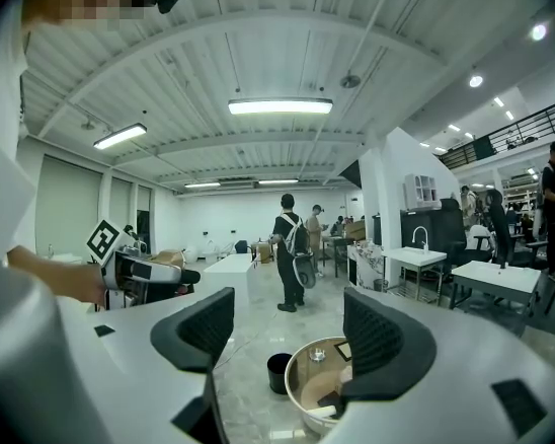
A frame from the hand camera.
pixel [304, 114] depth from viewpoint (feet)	6.7
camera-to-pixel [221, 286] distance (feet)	7.7
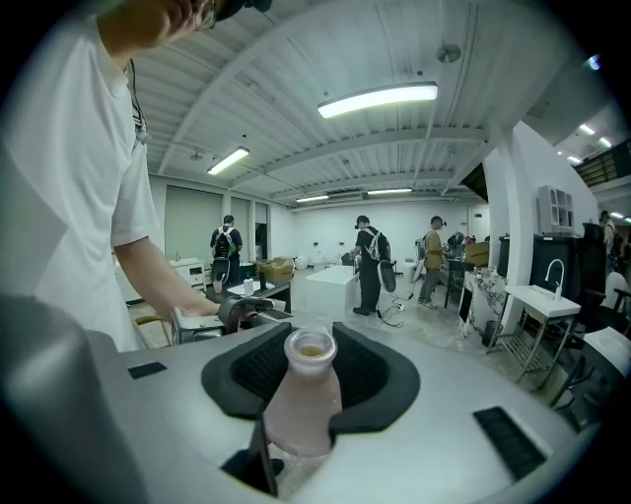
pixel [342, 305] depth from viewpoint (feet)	7.3
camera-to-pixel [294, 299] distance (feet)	9.9
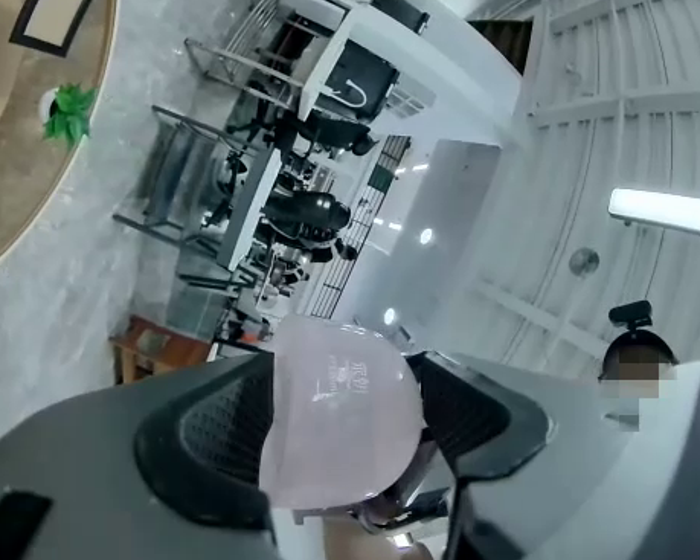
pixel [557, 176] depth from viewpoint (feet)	5.3
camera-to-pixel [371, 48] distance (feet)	4.3
